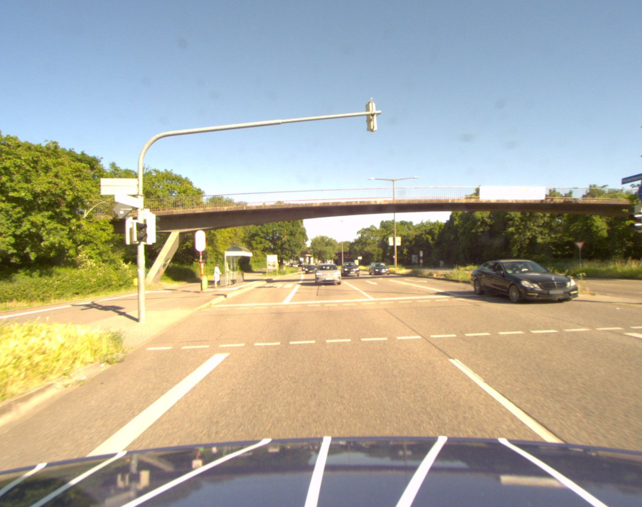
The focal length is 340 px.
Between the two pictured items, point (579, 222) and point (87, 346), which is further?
point (579, 222)

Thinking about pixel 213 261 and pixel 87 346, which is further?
pixel 213 261

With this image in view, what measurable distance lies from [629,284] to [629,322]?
1246 centimetres

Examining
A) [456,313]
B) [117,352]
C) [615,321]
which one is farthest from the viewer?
[456,313]

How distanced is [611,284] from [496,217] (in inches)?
1558

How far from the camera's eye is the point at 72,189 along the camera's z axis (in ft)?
50.4

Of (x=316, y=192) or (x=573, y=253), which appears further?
(x=573, y=253)

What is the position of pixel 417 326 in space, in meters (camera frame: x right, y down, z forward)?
(2.46, 1.85, 8.51)

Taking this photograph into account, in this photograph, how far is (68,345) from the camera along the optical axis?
5.48 metres

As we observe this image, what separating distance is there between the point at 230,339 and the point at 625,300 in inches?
536

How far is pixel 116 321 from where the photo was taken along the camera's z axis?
10674 millimetres

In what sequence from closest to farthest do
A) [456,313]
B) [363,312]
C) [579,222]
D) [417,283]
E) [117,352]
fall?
1. [117,352]
2. [456,313]
3. [363,312]
4. [417,283]
5. [579,222]

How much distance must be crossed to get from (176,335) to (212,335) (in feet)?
3.02

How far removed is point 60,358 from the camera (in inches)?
198

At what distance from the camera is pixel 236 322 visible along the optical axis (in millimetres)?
10213

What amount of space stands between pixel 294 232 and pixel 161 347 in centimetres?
4862

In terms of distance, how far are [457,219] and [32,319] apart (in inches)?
2719

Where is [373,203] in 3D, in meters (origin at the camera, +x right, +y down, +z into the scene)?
(3.90, -3.60, 25.05)

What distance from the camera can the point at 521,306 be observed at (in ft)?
37.4

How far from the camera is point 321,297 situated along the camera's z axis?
17027mm

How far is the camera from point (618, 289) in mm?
14928

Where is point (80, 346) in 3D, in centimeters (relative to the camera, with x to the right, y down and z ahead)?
(-398, 155, 570)

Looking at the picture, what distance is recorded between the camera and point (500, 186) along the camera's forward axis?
25686 mm
